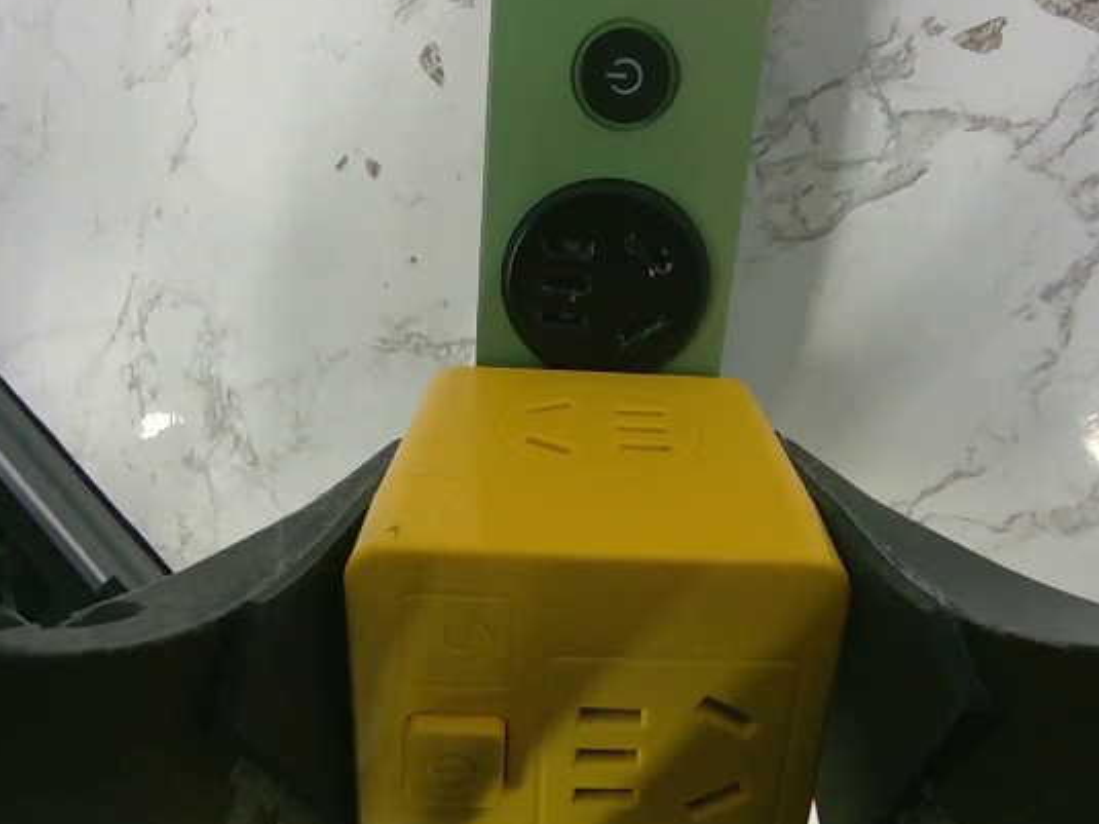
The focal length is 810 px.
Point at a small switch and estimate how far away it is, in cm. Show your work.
Pixel: (455, 751)
Opposite edges: (405, 760), (504, 760)
Size in the image = 504 - 405 = 99 px
Physical size: about 1.1 cm
Distance = focal length * physical size / size in the image = 810 * 1.1 / 99 = 9.0 cm
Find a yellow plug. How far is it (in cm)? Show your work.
Pixel: (596, 576)
Opposite edges: (348, 603), (845, 603)
Size in the image = 845 - 348 = 497 px
Physical size: about 5.7 cm
Distance = focal length * physical size / size in the image = 810 * 5.7 / 497 = 9.3 cm
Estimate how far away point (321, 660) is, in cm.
9.4
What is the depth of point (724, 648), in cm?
9.3
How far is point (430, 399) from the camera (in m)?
0.129
